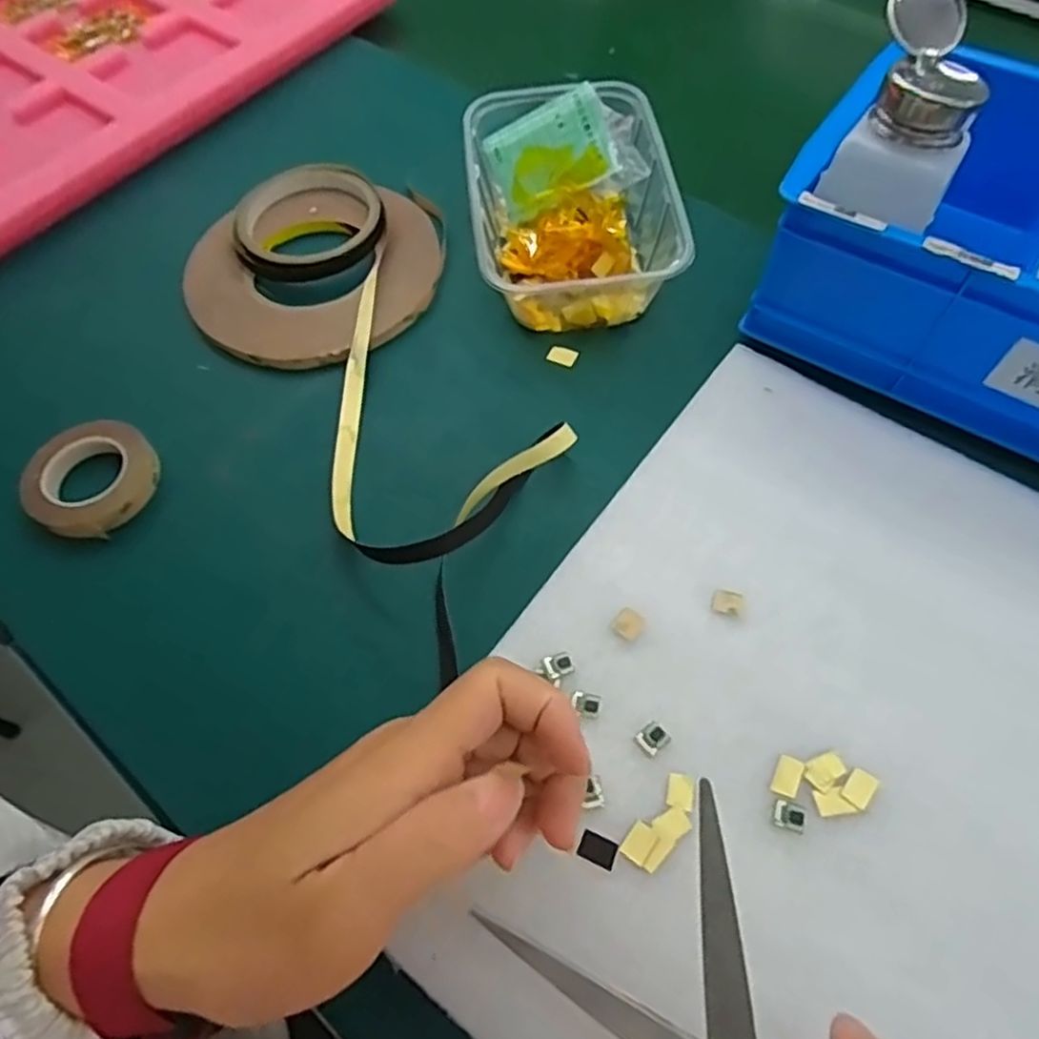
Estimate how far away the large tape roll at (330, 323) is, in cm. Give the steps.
Edges: (185, 305), (444, 260)
Actual size ≈ 16.2 cm
Apparent size = sqrt((444 - 185)^2 + (305 - 260)^2) = 263 px
Focal length ≈ 700 px
Distance = focal length * actual size / apparent size = 700 * 16.2 / 263 = 43.1 cm
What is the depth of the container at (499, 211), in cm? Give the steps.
Edges: (583, 82), (581, 329)
Actual size ≈ 14.9 cm
Apparent size = sqrt((583 - 581)^2 + (329 - 82)^2) = 247 px
Distance = focal length * actual size / apparent size = 700 * 14.9 / 247 = 42.2 cm
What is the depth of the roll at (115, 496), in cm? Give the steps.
Edges: (20, 478), (159, 478)
Actual size ≈ 7.3 cm
Apparent size = 159 - 20 = 139 px
Distance = focal length * actual size / apparent size = 700 * 7.3 / 139 = 36.8 cm
